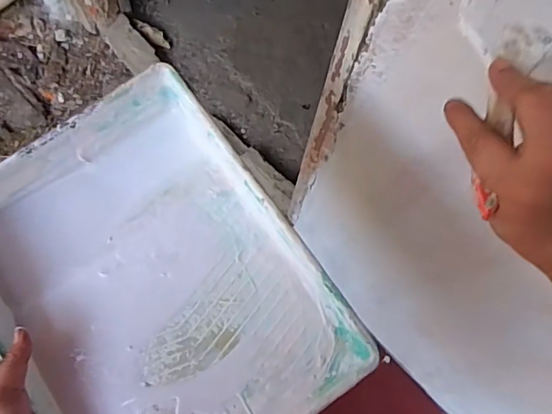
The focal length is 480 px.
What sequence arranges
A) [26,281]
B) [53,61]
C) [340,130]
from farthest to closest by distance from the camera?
1. [53,61]
2. [340,130]
3. [26,281]

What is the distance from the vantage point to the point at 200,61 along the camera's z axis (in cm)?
136.7

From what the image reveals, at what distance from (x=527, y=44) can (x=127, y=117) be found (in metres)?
0.372

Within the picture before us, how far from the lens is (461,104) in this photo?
1.089 ft

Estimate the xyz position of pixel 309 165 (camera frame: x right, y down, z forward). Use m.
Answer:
(0.063, -0.079, 0.927)

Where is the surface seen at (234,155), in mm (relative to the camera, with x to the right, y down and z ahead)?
(-41, -48, 463)

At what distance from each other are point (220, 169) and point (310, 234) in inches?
24.00

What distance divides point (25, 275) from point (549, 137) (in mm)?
474

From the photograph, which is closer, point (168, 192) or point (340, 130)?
point (168, 192)

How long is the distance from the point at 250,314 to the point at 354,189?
0.415 metres

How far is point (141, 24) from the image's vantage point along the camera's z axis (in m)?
1.353

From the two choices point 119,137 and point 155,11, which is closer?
point 119,137

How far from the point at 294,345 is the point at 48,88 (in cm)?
121.6

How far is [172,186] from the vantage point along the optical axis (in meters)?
0.522

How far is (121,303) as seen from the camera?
46.7 cm

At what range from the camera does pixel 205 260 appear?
1.573 feet

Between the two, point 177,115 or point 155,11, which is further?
point 155,11

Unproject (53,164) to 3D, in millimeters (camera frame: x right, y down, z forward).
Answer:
(-228, -43, 489)

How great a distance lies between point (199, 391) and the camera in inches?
17.54

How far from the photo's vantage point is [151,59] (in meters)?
1.328

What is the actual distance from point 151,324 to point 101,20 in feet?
3.697

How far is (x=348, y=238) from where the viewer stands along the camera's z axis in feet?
3.209

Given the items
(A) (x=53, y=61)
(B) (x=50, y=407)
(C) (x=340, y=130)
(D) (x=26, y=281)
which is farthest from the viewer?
(A) (x=53, y=61)
